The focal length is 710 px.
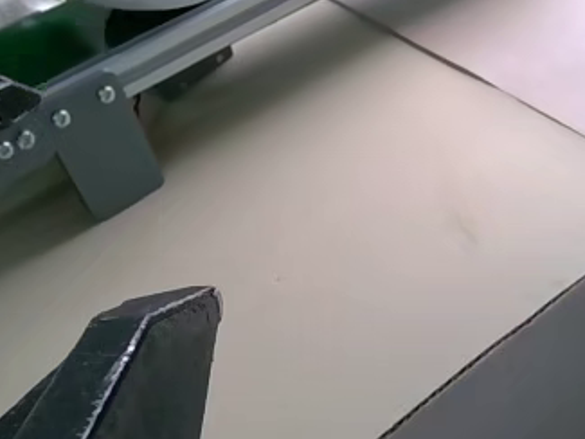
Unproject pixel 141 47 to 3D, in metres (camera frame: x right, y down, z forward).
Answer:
(-0.071, -0.082, 0.362)

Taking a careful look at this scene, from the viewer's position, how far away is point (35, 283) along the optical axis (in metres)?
0.350

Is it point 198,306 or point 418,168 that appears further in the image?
point 418,168

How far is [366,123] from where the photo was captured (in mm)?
394

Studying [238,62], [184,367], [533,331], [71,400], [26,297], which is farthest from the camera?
[238,62]

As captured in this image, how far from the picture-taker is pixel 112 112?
354 millimetres

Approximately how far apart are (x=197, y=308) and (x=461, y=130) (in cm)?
29.9

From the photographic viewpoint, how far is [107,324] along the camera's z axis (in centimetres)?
7.9

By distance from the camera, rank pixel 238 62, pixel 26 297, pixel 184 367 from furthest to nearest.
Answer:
1. pixel 238 62
2. pixel 26 297
3. pixel 184 367

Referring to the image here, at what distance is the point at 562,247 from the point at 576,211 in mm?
26

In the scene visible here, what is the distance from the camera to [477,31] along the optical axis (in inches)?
17.52

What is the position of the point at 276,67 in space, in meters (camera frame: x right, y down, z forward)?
(-0.009, -0.095, 0.463)

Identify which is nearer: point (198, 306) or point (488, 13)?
point (198, 306)

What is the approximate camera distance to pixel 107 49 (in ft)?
1.193

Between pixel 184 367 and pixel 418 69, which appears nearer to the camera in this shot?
pixel 184 367

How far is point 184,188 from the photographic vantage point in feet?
1.258

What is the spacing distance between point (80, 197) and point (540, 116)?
0.236m

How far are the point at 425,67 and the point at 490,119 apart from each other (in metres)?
0.071

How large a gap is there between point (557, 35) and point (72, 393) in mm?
417

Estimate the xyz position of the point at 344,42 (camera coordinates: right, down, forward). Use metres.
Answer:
(0.035, -0.114, 0.471)

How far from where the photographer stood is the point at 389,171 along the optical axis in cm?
35.6

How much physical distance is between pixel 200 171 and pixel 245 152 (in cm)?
2.7

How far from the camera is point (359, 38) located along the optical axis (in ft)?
1.540
